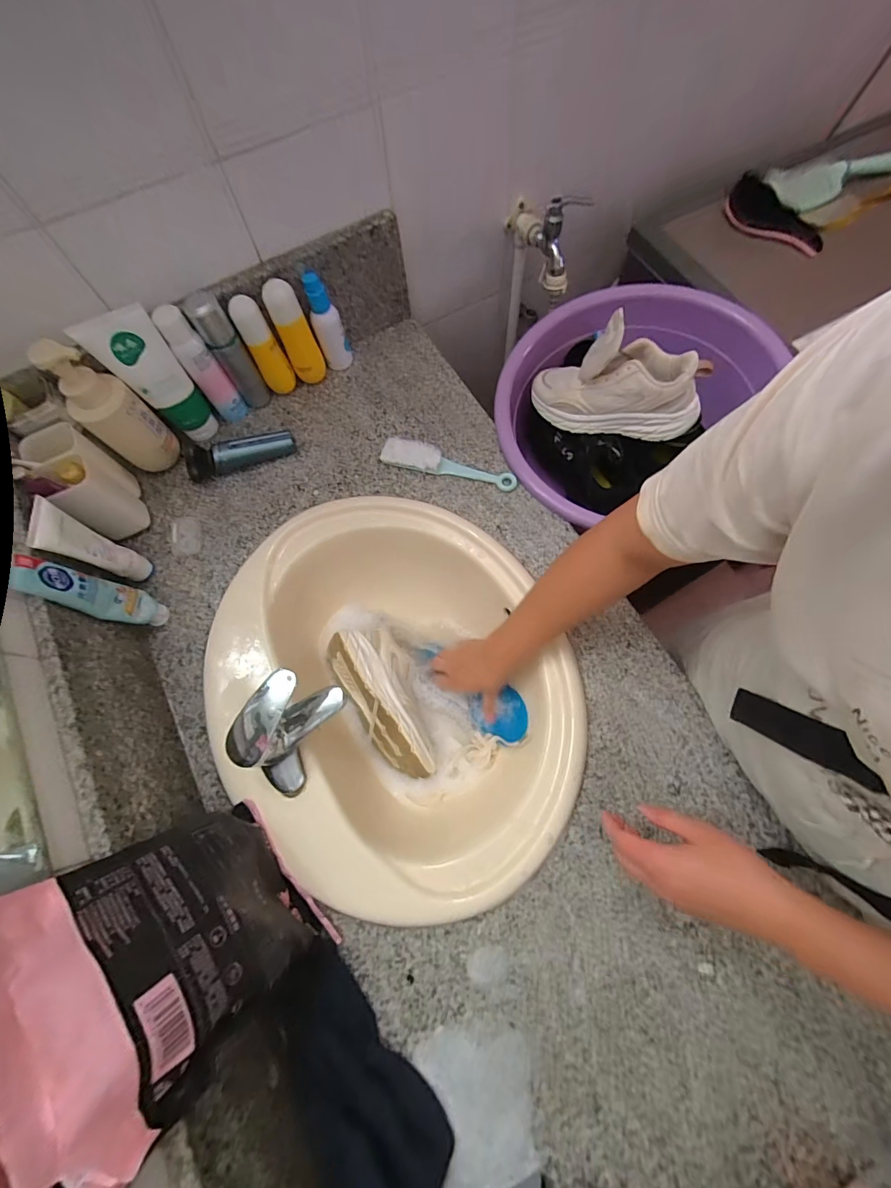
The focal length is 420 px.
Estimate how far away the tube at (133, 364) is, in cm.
58.5
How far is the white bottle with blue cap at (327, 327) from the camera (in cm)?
64.5
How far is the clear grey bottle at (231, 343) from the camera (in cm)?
61.4
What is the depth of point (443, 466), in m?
0.609
